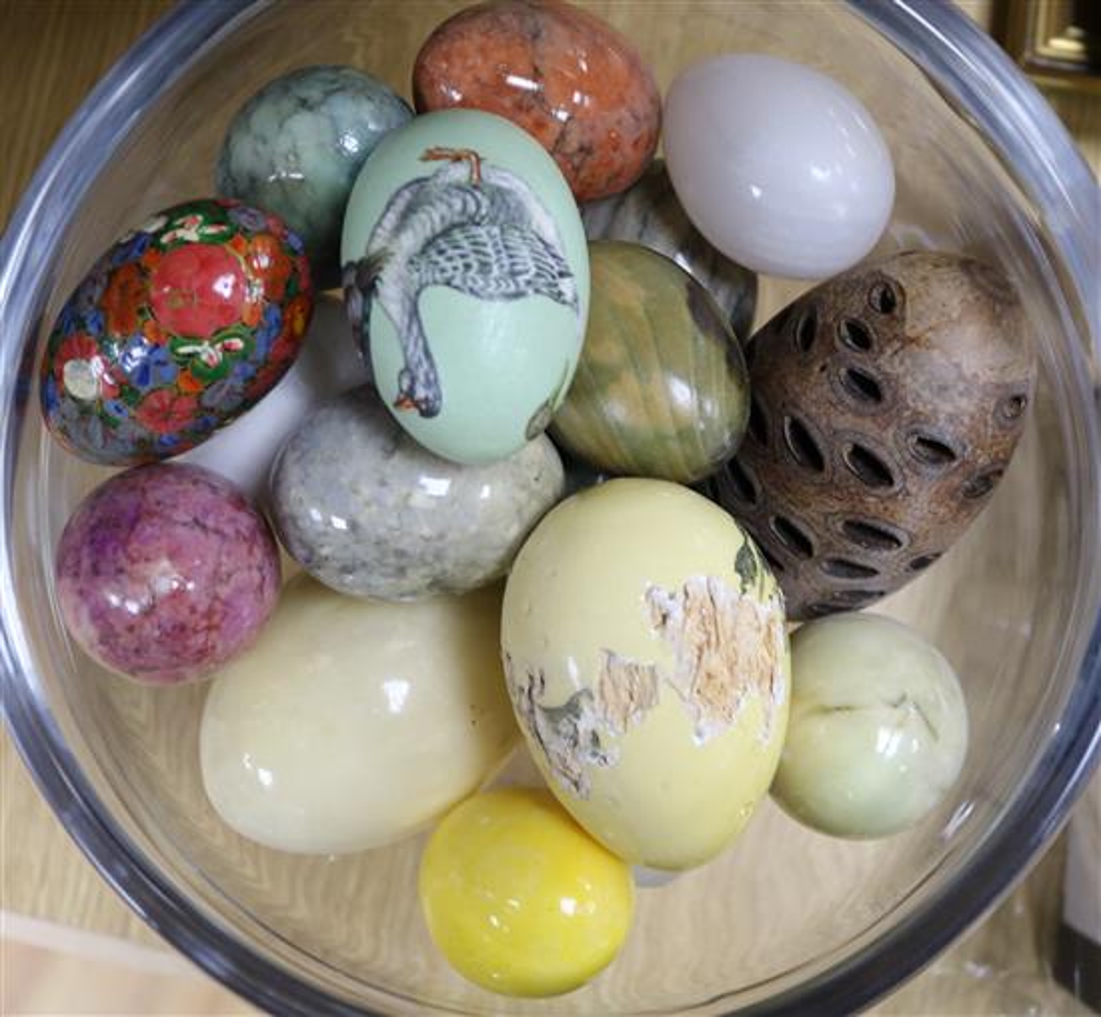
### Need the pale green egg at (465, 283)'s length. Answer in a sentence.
It's about 2.9 inches long.

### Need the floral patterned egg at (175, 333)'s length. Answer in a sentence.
It's about 2.6 inches long.

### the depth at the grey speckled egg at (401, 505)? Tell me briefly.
Looks like 18.1 inches.

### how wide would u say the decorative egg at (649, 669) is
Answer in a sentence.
It's about 2.4 inches across.

